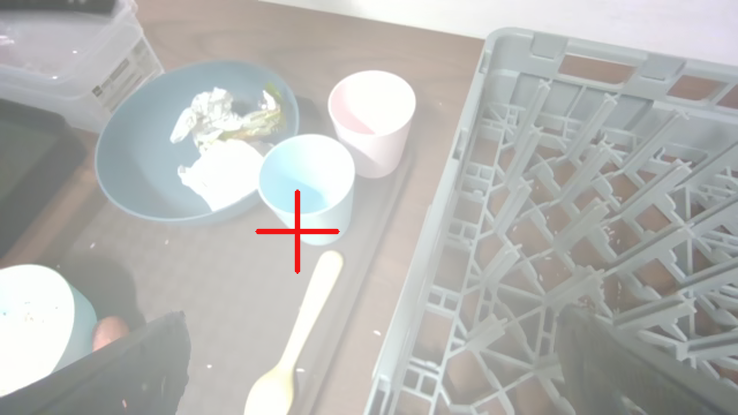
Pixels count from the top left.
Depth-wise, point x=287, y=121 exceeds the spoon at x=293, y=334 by 0.053 meters.
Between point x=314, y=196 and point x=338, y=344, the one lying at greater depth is point x=314, y=196.
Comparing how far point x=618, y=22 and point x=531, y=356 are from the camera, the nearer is point x=531, y=356.
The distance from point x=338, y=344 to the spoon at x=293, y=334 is 0.038 meters.
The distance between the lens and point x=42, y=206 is 0.386 meters.
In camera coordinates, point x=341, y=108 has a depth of 0.344 meters.
